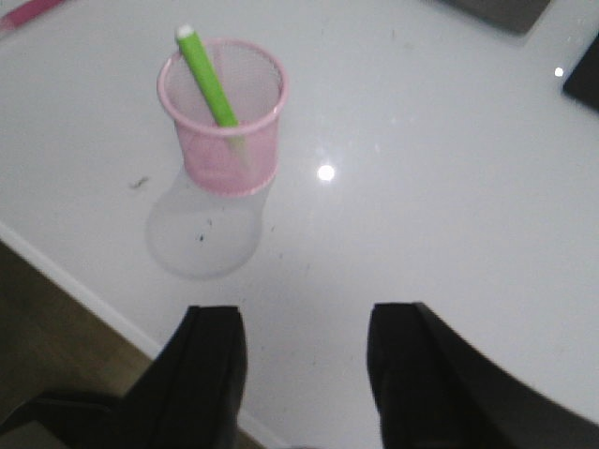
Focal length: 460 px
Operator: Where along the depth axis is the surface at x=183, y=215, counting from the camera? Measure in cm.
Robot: 37.9 cm.
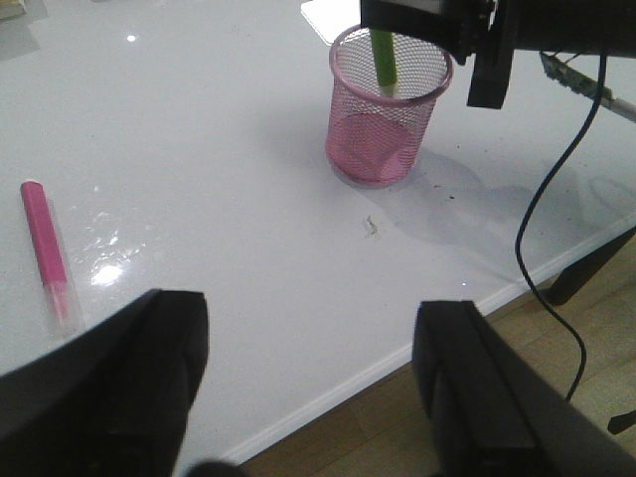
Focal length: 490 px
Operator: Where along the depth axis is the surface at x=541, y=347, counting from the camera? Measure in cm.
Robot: 111.4 cm.
